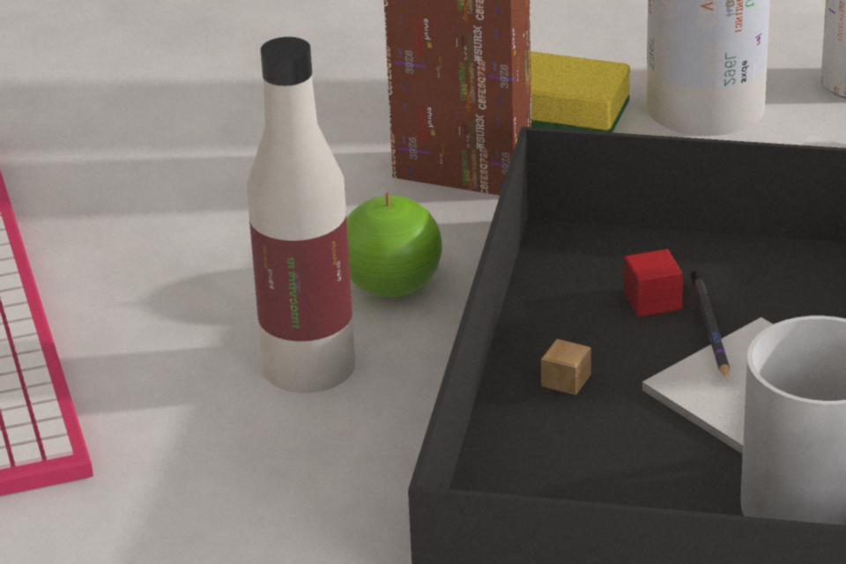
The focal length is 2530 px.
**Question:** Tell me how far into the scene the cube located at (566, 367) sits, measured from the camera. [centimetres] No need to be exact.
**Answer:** That's 157 cm.

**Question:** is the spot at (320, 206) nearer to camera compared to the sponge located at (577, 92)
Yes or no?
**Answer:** yes

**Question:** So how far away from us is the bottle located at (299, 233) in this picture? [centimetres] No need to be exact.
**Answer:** Depth: 153 cm.

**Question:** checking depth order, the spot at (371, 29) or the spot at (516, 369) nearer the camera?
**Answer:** Should be the spot at (516, 369).

